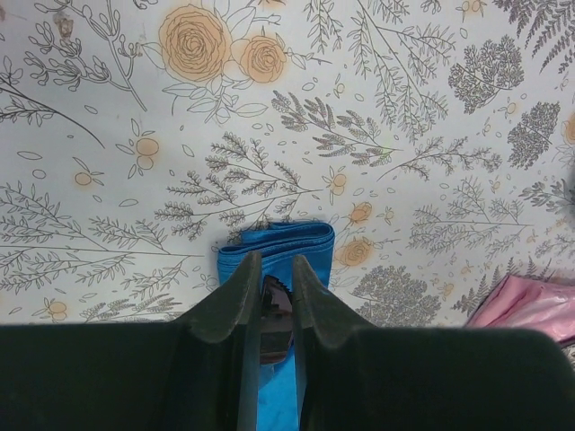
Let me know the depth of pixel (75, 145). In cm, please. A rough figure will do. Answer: 20 centimeters
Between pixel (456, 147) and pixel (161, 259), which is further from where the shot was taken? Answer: Pixel (456, 147)
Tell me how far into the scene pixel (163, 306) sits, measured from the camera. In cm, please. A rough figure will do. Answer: 27 centimeters
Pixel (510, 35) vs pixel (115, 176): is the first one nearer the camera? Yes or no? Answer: No
